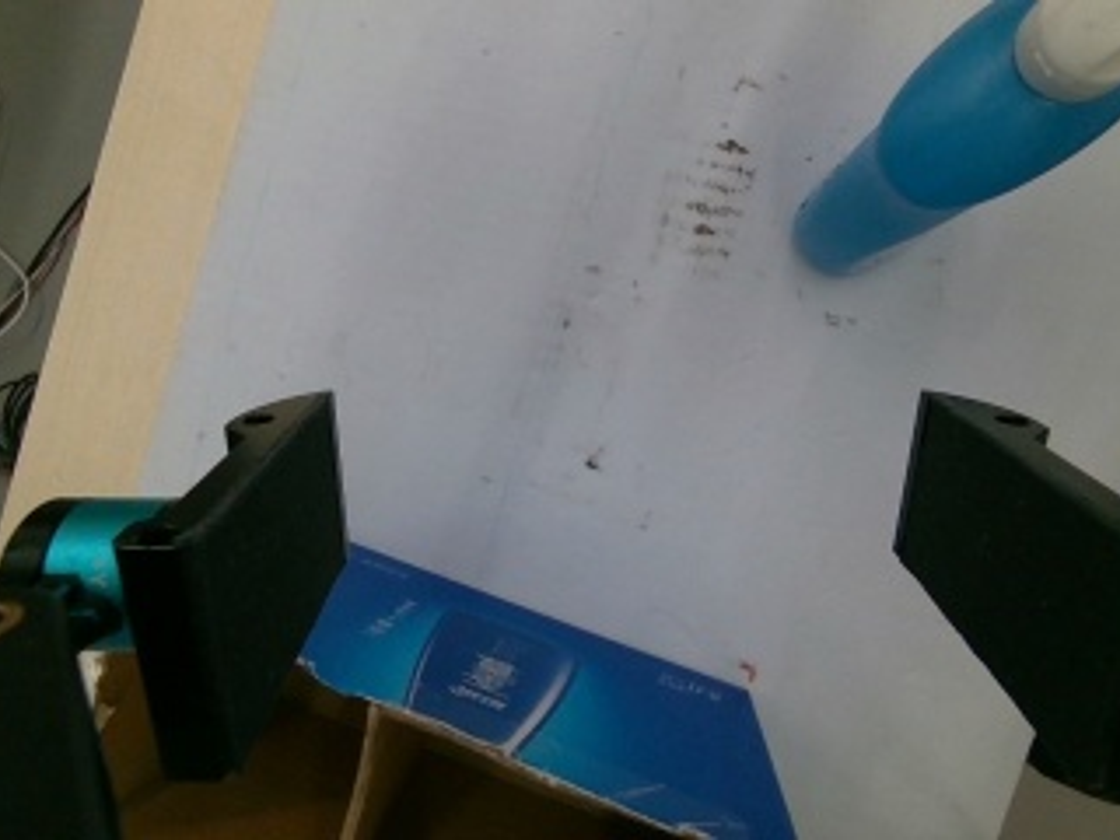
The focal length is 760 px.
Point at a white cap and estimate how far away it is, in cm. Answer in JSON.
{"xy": [1090, 43], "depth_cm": 19.8}
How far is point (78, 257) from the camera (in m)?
0.46
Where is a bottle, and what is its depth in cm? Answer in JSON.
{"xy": [1037, 75], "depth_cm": 20.9}
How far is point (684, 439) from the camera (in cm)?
40.1
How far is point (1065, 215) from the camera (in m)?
0.38
